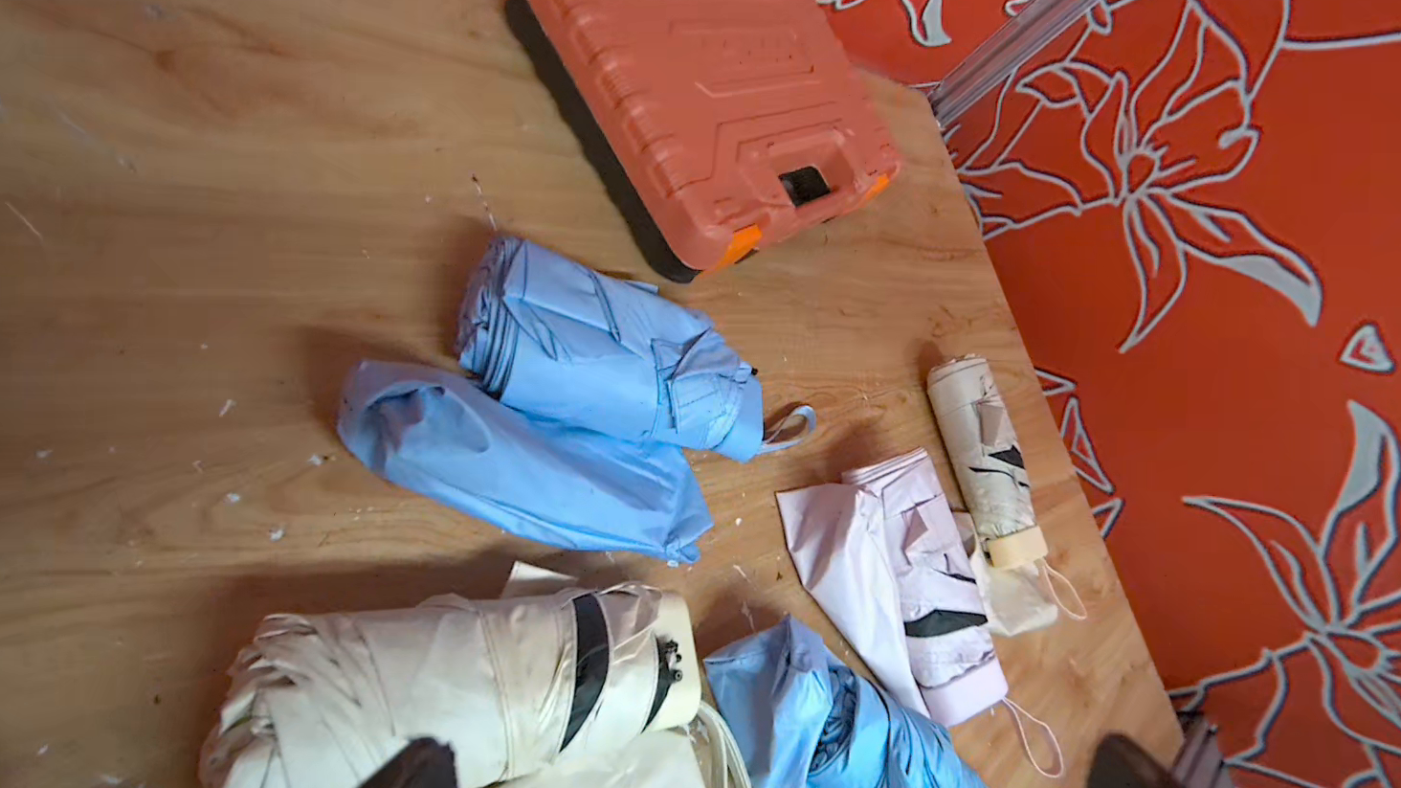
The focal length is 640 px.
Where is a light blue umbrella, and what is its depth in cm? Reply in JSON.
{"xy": [577, 344], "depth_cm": 28.7}
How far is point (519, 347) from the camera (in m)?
0.273
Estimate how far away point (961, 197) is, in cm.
73.9
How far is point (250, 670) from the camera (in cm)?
18.4
